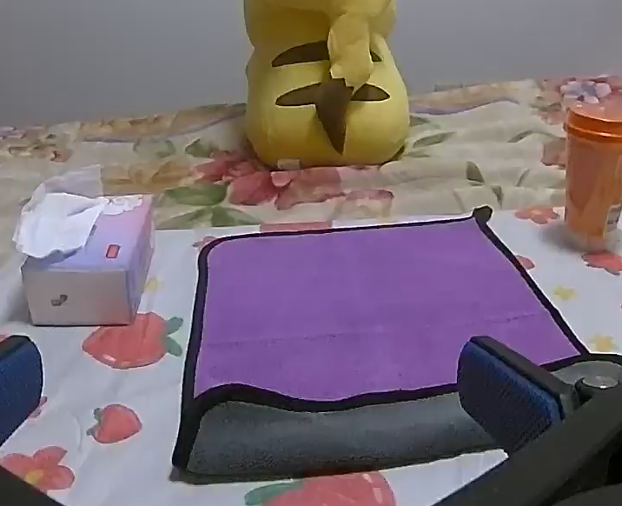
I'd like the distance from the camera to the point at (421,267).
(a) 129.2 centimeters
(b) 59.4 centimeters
b

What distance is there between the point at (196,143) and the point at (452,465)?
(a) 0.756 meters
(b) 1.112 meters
a

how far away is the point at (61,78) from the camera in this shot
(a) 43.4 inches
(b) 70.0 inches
b

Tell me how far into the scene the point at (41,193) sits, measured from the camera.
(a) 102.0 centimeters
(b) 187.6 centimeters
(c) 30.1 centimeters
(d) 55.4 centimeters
d

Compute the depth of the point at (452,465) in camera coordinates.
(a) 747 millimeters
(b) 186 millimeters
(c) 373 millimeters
c

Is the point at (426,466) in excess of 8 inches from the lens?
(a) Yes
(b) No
a

